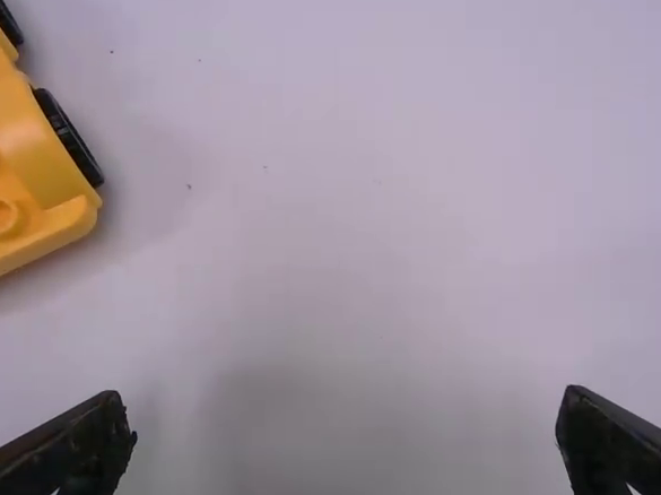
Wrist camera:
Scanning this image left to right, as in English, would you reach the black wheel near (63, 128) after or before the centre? Before
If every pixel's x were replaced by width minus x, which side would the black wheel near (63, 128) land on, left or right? Right
